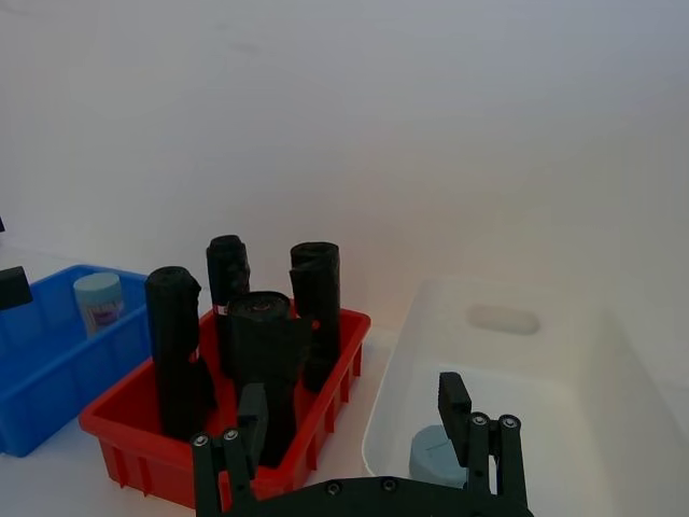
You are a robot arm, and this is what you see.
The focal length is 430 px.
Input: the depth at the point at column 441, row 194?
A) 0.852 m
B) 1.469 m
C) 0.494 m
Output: C) 0.494 m
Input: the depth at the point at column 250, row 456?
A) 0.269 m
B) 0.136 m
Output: B) 0.136 m
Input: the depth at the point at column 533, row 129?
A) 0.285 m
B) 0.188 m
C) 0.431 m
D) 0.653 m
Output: C) 0.431 m
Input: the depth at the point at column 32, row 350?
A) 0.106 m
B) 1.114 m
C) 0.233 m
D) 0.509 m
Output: D) 0.509 m
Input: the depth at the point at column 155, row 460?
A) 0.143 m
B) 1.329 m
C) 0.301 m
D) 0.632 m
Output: C) 0.301 m
